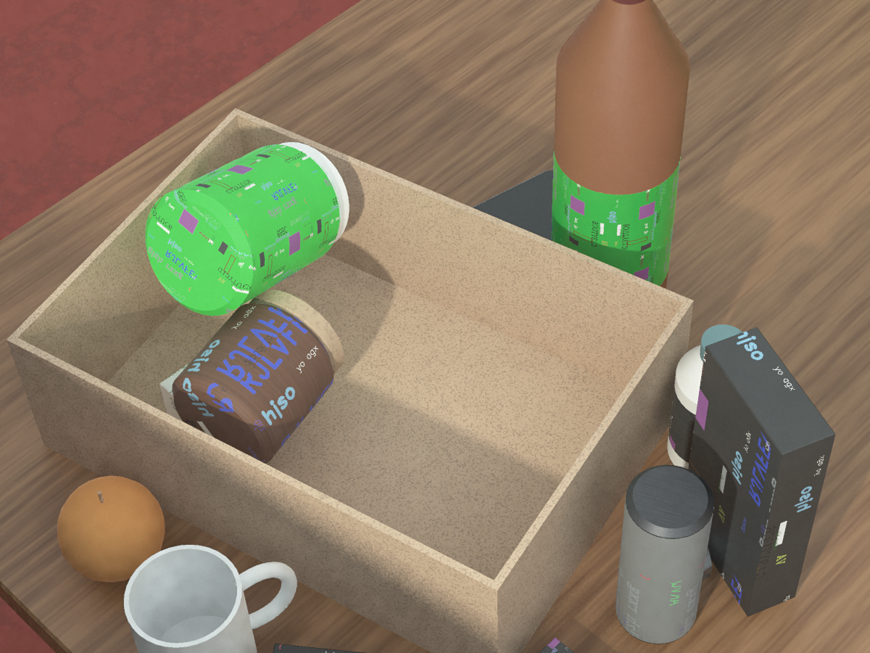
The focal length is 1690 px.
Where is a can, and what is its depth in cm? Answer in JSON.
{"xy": [663, 553], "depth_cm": 101.5}
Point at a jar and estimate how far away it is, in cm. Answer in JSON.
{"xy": [246, 226], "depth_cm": 110.7}
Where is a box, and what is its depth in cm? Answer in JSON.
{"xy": [758, 467], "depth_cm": 101.0}
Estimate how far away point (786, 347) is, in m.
1.258
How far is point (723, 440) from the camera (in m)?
1.049
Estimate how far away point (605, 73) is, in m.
1.083
